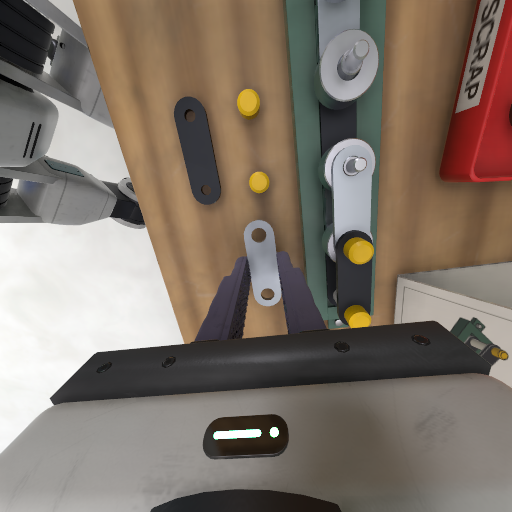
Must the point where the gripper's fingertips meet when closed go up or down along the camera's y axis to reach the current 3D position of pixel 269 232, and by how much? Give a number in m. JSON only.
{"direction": "up", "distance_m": 0.031}

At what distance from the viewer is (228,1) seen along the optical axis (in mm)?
161

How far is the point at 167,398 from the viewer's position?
0.190 feet

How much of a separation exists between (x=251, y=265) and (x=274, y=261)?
0.023 meters

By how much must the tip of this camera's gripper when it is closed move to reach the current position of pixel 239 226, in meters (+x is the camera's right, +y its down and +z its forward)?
(-0.025, -0.041, 0.011)

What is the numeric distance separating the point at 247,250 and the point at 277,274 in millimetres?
39

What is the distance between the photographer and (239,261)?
0.191m

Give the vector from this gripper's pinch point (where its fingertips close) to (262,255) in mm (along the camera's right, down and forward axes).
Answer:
(-1, -10, -7)

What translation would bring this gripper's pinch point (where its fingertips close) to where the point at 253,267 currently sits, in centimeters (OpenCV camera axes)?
(-1.0, 0.2, -0.3)

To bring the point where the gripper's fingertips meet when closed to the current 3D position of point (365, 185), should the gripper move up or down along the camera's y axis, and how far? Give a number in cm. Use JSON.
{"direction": "up", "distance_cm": 6.4}

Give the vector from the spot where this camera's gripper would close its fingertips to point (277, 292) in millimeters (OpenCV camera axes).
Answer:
(15, 29, 5)

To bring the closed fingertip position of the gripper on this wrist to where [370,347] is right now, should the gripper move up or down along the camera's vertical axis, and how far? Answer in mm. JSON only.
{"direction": "down", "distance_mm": 19}

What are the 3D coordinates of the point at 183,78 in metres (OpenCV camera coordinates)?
(-0.063, -0.153, 0.178)

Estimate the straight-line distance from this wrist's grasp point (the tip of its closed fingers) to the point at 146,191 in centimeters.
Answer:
14.1

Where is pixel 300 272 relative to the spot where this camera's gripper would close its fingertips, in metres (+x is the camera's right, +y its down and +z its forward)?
(0.025, 0.003, -0.059)

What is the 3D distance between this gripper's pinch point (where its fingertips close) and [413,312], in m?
0.170

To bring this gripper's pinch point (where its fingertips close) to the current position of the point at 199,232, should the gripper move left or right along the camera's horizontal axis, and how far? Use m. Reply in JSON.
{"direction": "left", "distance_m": 0.069}

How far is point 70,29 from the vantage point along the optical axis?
1.026ft

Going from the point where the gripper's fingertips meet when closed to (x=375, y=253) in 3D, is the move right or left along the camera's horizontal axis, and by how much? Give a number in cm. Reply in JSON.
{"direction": "right", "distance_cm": 11.2}

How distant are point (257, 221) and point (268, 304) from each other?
3.50 inches
